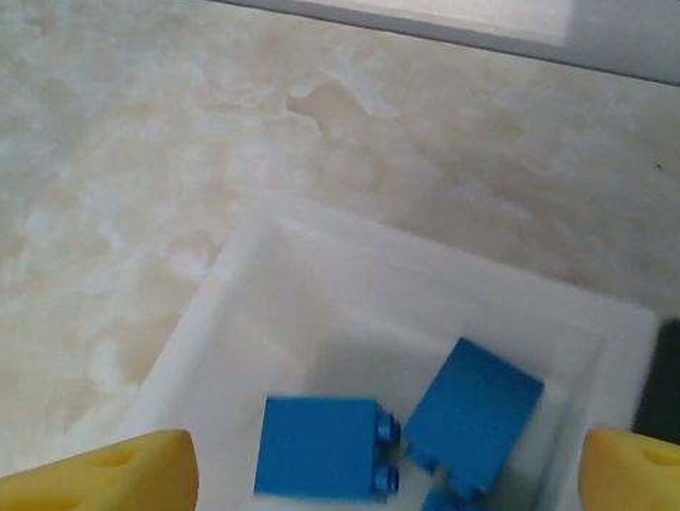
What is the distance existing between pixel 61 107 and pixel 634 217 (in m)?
0.313

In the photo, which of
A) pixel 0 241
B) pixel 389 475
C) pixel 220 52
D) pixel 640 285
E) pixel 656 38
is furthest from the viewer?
pixel 220 52

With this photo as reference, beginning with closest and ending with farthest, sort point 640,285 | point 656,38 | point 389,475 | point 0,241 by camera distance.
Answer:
point 389,475
point 640,285
point 656,38
point 0,241

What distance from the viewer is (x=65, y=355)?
0.868 feet

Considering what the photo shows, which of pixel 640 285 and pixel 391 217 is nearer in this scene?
pixel 640 285

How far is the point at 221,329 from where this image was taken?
17.2 cm

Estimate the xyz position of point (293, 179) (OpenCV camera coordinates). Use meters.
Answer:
(-0.022, -0.037, 0.278)

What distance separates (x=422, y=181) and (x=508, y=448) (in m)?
0.130

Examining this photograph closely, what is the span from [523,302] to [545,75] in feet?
0.541

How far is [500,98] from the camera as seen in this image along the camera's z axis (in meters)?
0.270

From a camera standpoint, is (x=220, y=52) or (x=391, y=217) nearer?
(x=391, y=217)

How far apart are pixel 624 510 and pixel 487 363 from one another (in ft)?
0.352

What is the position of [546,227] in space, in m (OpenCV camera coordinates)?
(0.088, -0.012, 0.236)

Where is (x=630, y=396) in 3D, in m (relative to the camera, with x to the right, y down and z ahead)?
(0.069, 0.034, 0.130)

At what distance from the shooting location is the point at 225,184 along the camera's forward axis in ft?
0.939

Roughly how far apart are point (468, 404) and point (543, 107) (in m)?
0.155

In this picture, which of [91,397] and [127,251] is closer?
[91,397]

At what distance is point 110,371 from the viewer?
0.256m

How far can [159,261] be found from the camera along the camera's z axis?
10.83 inches

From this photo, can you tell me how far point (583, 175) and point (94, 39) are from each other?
301 mm

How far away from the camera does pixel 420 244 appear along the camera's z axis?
0.534 feet

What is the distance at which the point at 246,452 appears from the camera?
0.216m

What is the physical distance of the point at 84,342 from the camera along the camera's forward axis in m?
0.265
